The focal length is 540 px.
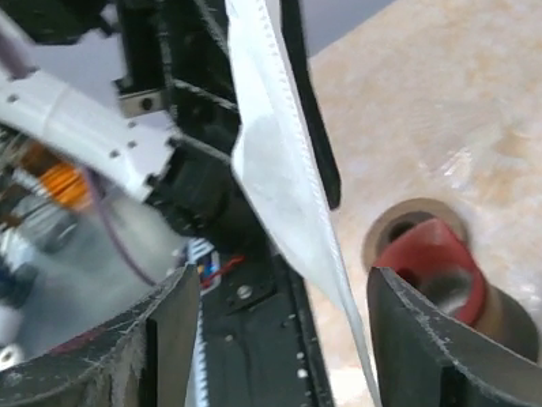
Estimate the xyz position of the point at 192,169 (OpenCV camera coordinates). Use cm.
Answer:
(-7.8, -3.4, 54.4)

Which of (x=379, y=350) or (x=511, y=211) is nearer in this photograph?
(x=379, y=350)

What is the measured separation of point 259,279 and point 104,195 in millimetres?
429

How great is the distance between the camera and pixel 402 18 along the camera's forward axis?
0.70 meters

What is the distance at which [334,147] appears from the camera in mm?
643

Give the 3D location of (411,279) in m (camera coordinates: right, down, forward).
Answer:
(0.101, 0.055, 0.378)

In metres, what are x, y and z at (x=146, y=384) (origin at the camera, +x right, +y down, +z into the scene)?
(-0.022, 0.033, 0.097)

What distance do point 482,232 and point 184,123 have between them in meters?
0.34

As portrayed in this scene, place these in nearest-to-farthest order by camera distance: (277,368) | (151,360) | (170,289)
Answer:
(151,360)
(170,289)
(277,368)

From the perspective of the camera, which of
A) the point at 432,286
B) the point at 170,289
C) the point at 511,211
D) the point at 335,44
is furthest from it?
the point at 335,44

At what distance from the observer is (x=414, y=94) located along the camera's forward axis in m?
0.61

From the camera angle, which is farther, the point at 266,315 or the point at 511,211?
the point at 266,315

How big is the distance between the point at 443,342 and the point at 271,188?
0.309ft

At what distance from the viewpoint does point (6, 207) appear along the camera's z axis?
87.5cm

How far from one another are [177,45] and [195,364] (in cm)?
44.9

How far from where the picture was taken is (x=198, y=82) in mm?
208

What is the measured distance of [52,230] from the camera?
89.5cm

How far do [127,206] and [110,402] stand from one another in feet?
2.59

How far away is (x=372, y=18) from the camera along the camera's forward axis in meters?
0.74

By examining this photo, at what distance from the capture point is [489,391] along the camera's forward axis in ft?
0.22

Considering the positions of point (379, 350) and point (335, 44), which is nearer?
point (379, 350)

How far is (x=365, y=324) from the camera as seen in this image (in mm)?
489

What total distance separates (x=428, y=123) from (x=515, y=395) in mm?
539
